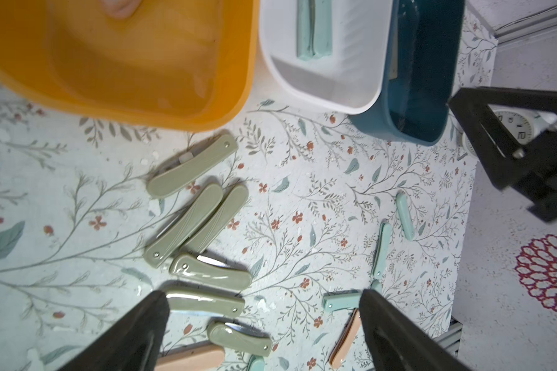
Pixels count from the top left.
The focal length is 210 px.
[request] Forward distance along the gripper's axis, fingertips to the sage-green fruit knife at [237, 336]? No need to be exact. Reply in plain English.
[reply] Along the tool axis, the sage-green fruit knife at [237, 336] sits beyond the tool tip by 9 cm.
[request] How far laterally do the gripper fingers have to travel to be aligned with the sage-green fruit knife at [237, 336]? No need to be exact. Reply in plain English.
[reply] For the fingers to line up with the sage-green fruit knife at [237, 336], the hand should shift 4 cm to the left.
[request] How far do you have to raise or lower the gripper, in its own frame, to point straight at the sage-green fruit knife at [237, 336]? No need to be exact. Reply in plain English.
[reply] Aligning the fingers with the sage-green fruit knife at [237, 336], as seen in the wrist camera, takes a vertical move of 18 cm down.
